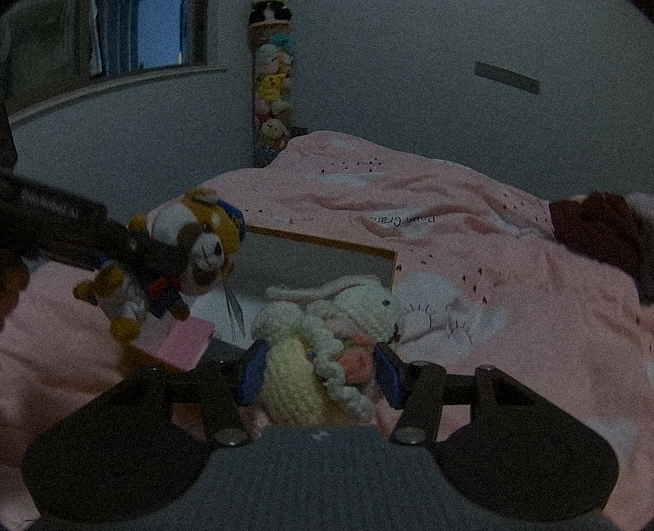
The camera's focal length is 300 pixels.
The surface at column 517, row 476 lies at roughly 3.8 cm from the camera.
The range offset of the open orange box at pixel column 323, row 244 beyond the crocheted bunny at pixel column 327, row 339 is 27.5 cm.
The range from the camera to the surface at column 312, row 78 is 179.0 cm.
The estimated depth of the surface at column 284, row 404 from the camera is 11.7 cm.
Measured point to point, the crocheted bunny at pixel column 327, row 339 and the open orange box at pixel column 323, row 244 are 28.3 cm apart.
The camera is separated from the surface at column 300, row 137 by 110.4 cm.
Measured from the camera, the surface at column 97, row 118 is 91.0 cm away.
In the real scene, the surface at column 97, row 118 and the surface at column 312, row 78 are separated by 143.1 cm, point to point.
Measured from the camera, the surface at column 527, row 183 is 159.6 cm away.
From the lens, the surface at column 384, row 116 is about 178.4 cm away.
